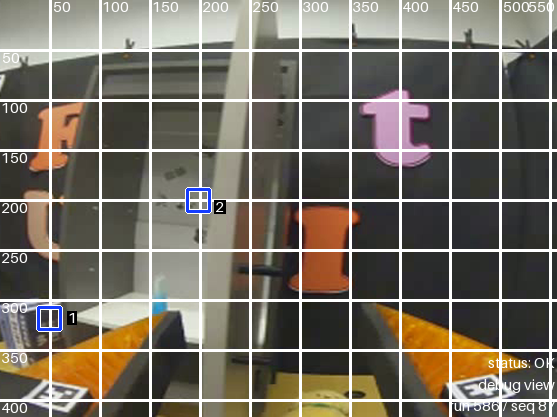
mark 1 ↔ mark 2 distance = 61 centimeters.
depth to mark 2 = 93 centimeters.
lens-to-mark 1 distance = 78 centimeters.
